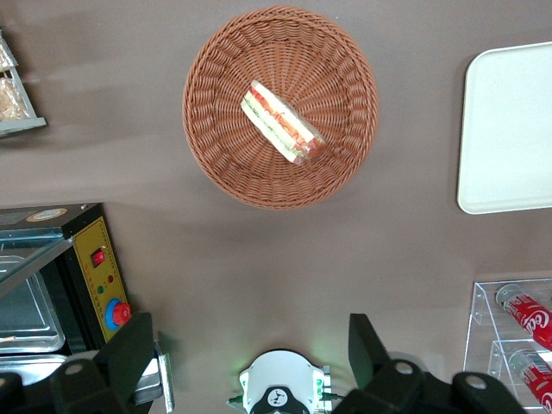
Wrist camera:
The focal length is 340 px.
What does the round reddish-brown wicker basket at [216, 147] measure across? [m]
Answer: 0.290 metres
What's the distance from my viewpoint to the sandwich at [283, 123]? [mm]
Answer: 459 millimetres
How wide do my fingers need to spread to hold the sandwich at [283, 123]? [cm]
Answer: 5.2 centimetres
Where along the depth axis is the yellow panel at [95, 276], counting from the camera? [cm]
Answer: 58.7 centimetres
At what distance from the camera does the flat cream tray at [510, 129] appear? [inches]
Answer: 21.3 inches
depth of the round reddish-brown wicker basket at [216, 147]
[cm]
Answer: 55.4 centimetres
